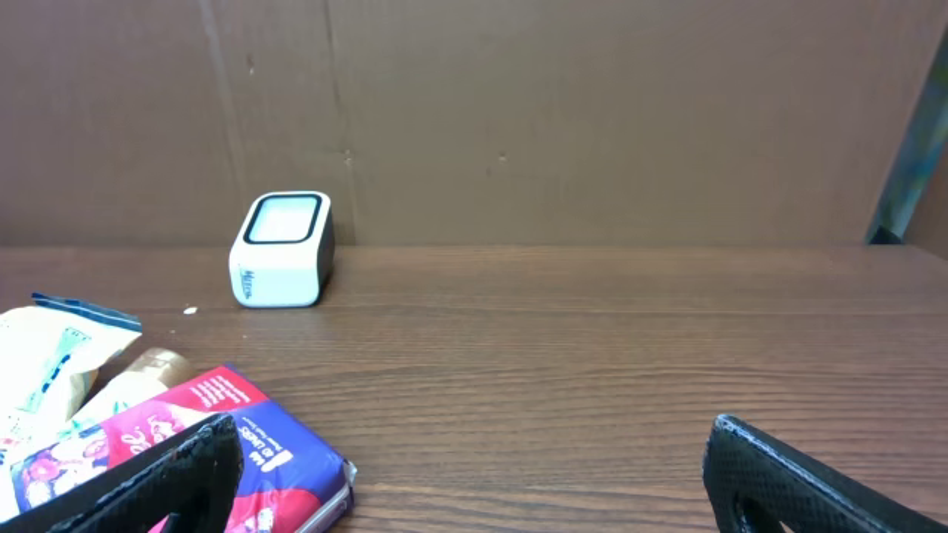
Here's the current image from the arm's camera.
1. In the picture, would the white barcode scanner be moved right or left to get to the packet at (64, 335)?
left
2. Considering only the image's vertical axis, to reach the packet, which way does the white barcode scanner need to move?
down
